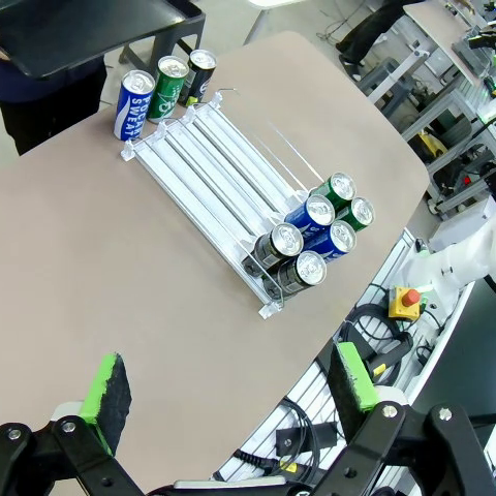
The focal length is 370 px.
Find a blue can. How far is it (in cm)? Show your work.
Location: (314, 216)
Edges: (302, 205), (324, 230)
Apparent span = √((324 − 302)² + (230 − 205)²) = 33 px
True span ≈ 5.0 cm
Distance = focal length × true span / apparent span = 370 × 5.0 / 33 = 56.1 cm
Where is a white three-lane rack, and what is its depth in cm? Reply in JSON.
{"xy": [206, 164], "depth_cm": 67.5}
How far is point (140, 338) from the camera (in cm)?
54.8
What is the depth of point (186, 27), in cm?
153.0
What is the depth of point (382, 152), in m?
0.869
